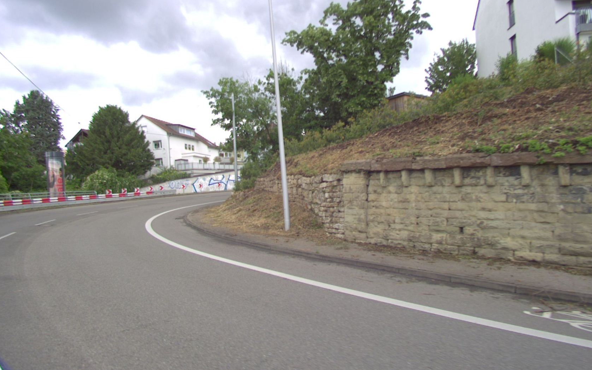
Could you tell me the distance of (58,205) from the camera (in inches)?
1137

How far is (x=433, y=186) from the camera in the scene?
8.53 metres

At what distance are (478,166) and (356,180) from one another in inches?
120

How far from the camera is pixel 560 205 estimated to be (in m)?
7.00

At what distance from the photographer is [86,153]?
4505cm

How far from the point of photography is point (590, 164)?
6715 mm

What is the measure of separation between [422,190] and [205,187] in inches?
1872

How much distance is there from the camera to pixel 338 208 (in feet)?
35.1

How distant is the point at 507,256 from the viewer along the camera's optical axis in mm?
7429

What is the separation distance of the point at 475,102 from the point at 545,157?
5.50m

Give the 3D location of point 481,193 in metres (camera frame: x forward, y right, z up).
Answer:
(7.89, 4.02, -0.18)

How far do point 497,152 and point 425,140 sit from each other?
281cm

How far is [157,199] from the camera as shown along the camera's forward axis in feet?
136

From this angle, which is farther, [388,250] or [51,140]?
[51,140]

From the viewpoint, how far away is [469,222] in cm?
793

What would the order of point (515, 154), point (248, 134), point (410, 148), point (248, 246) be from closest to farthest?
point (515, 154)
point (410, 148)
point (248, 246)
point (248, 134)

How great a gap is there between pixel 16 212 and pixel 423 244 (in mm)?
27102

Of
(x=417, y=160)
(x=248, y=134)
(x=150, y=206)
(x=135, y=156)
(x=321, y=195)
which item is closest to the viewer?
(x=417, y=160)

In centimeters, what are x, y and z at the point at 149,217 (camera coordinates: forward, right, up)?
(2202, -934, -202)

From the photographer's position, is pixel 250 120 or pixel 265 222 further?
pixel 250 120

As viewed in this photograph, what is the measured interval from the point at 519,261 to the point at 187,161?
181ft

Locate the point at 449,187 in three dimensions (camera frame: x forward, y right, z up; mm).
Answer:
(8328, 3509, -50)

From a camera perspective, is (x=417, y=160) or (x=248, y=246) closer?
(x=417, y=160)
